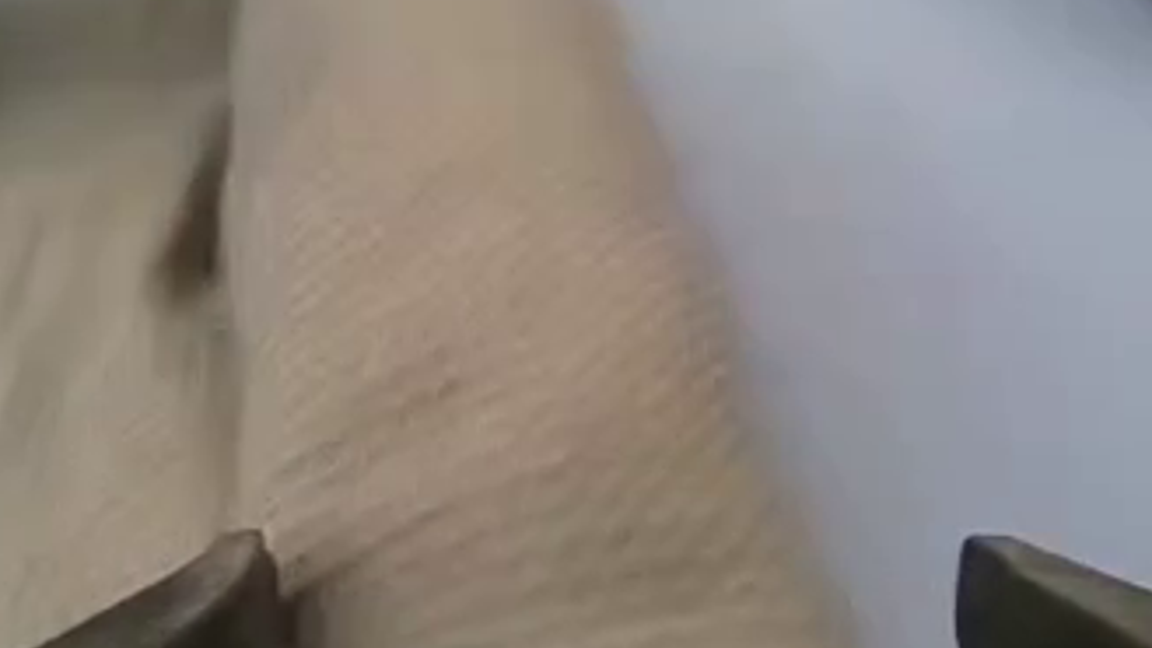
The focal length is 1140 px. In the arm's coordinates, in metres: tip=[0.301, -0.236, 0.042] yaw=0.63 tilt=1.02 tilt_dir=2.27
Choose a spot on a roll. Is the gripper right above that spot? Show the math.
Roll: pixel (509, 576)
Where the gripper would land: (623, 613)
Offset right in the image ≈ -0.011 m
Offset up in the image ≈ 0.004 m
Image right, in the arm's axes = (cos(yaw), sin(yaw)) = (cos(0.63), sin(0.63)) = (0.808, 0.589)
Image up, in the arm's axes = (-sin(yaw), cos(yaw)) = (-0.589, 0.808)
Move = offset right × image right + offset up × image up = -0.011 × (0.808, 0.589) + 0.004 × (-0.589, 0.808) = (-0.011, -0.003) m
Target = tip + move = (0.301, -0.236) + (-0.011, -0.003) = (0.290, -0.239) m
Length of the move = √((-0.011)² + (-0.003)²) = 0.011 m
Lined up (within 0.02 m)? 0.011 < 0.02, so yes
